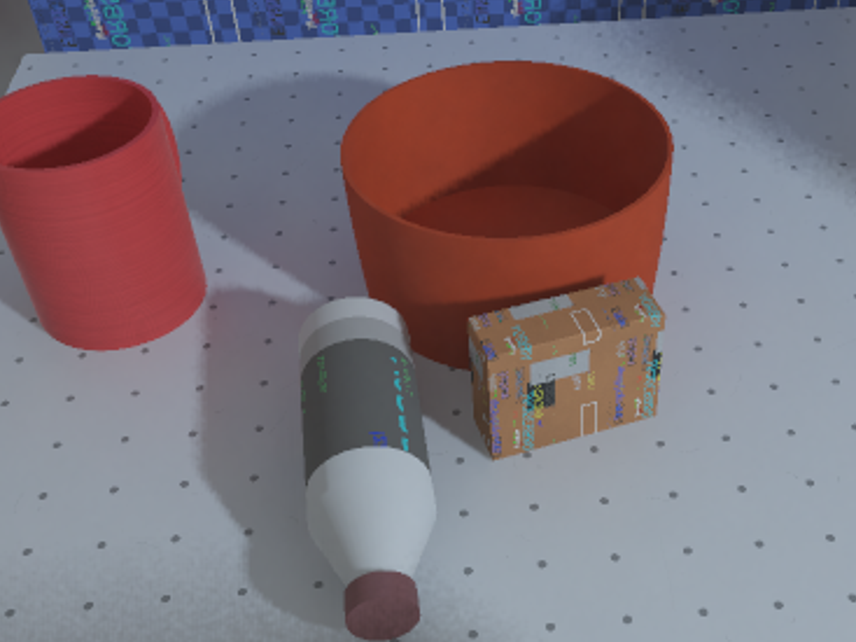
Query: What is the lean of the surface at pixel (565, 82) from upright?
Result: 1 degree
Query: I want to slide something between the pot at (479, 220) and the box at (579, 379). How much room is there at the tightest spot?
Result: 17 mm
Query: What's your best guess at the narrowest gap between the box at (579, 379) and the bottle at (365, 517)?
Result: 27 mm
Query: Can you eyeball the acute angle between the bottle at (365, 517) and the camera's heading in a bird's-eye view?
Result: 3 degrees
